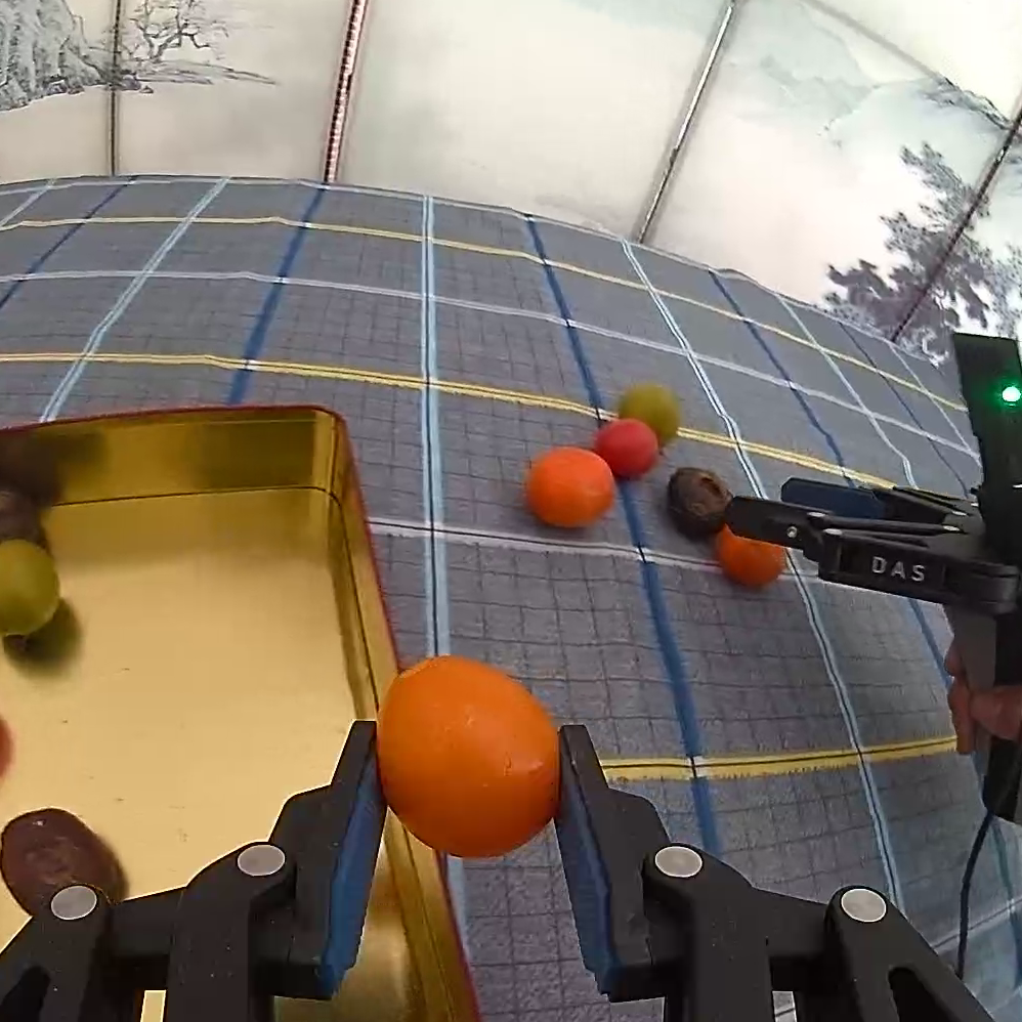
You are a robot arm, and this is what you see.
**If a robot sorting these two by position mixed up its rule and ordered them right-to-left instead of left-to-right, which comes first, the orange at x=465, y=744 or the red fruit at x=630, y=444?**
The red fruit

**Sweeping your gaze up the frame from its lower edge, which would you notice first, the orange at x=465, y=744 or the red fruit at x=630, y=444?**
The orange

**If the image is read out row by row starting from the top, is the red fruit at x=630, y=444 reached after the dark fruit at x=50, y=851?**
No

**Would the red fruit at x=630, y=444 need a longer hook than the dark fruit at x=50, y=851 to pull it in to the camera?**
Yes

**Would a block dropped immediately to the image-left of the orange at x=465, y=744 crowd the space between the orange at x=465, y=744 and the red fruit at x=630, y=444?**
No

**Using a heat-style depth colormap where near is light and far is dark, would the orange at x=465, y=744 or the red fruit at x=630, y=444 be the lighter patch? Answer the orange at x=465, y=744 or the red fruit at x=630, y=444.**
The orange

